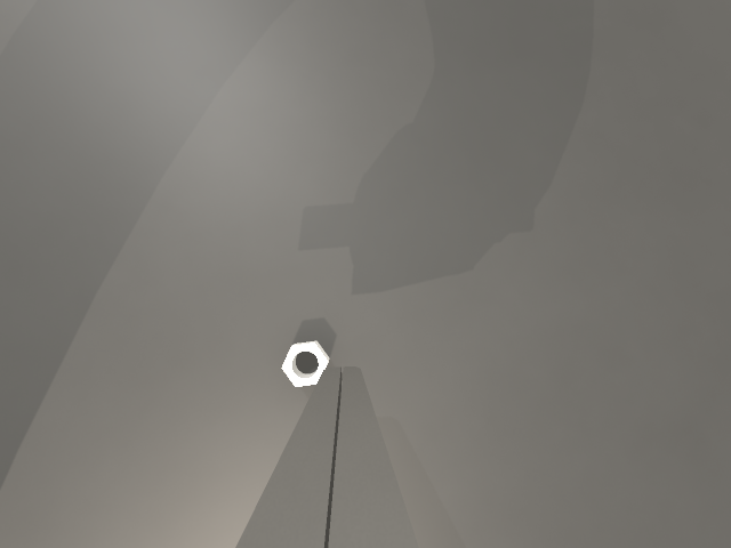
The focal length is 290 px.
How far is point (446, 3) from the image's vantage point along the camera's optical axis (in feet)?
0.597

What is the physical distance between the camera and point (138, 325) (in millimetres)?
147

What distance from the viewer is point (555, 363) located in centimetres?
15.7

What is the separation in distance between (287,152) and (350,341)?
11.0 cm

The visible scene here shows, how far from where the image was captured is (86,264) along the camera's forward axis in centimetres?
14.9

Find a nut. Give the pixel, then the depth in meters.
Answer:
(296, 372), 0.142 meters

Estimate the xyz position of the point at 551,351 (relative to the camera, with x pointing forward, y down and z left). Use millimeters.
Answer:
(158, 42, -100)

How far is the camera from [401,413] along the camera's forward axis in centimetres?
14.9

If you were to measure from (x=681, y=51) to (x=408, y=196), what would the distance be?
0.676ft

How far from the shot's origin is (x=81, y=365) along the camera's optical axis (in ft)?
0.469

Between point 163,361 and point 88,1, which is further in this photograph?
point 88,1

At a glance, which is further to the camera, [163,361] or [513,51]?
[513,51]

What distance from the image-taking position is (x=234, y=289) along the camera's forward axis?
152 mm

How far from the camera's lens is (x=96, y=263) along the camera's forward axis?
0.491 ft

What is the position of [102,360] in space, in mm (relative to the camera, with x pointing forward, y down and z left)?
(144, 42, 130)

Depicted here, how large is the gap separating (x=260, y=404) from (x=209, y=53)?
197 mm

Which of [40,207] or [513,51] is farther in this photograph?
[513,51]

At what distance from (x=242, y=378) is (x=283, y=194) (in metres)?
0.098
